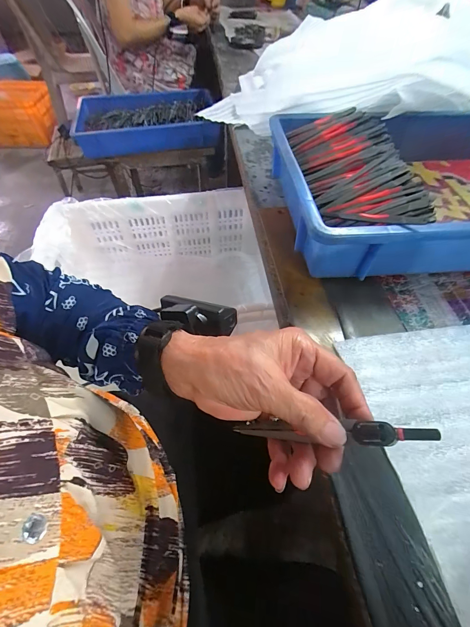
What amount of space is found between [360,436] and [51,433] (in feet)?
0.631

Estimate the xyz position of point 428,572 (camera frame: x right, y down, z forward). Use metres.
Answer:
(0.123, 0.165, 0.184)

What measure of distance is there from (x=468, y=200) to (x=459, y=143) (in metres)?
0.107

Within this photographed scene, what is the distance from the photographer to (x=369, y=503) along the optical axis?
0.687 ft

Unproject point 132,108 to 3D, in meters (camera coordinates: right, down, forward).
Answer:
(-0.346, -0.693, 0.980)

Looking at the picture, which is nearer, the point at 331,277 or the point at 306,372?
the point at 306,372

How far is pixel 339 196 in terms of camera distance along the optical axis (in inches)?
12.74

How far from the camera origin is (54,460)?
179 millimetres

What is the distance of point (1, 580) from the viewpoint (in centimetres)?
13.8

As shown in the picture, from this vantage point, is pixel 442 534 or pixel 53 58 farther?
pixel 53 58

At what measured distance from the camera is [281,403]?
0.173 metres

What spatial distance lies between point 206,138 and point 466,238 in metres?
0.817

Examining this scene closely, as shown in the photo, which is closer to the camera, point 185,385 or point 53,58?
point 185,385

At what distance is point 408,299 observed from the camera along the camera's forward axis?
327 millimetres

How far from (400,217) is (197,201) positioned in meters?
0.483

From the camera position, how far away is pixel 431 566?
0.186 metres

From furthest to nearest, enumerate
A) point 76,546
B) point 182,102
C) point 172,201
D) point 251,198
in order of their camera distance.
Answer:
point 182,102
point 172,201
point 251,198
point 76,546

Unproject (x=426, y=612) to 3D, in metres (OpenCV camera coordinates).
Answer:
(0.115, 0.180, 0.174)

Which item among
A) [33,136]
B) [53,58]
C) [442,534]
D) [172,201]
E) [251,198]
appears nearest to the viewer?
[442,534]

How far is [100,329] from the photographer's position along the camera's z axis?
0.770ft

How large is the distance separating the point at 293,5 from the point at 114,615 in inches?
76.93

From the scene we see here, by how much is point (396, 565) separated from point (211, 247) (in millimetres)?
703

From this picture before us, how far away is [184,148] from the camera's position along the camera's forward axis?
35.60 inches
